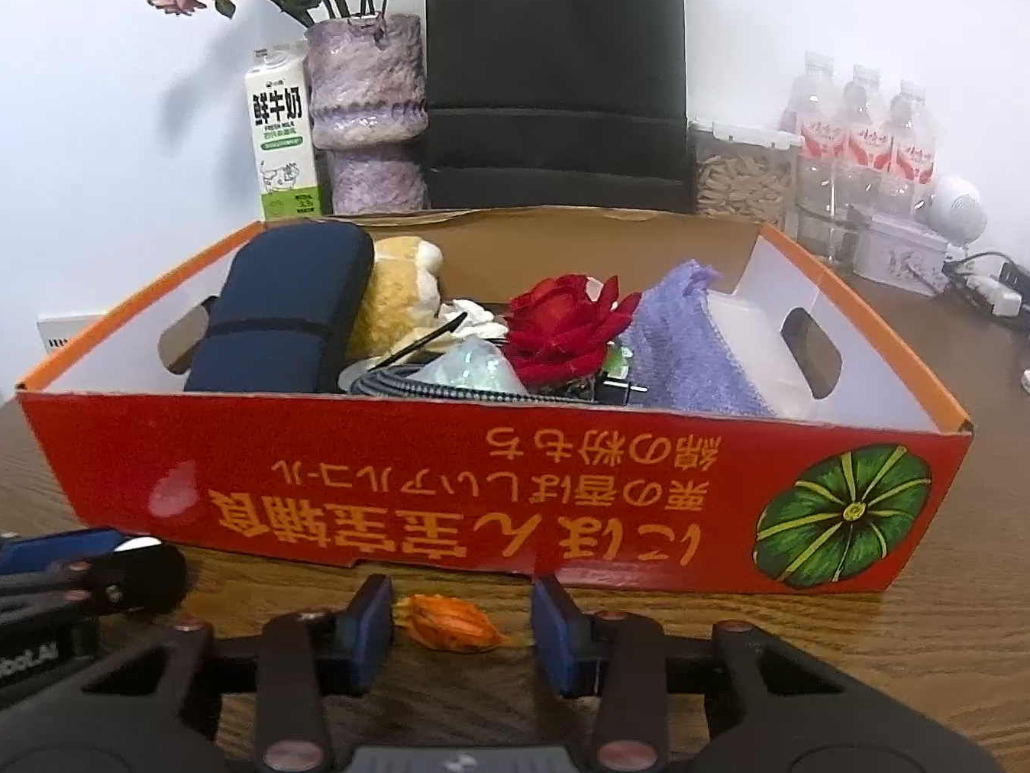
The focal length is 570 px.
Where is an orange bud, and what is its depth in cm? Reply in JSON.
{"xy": [451, 623], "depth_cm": 15.8}
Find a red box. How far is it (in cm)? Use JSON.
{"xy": [462, 506], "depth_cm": 15.8}
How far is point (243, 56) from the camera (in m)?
0.588
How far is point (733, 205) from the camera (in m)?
0.471
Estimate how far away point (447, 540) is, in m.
0.168
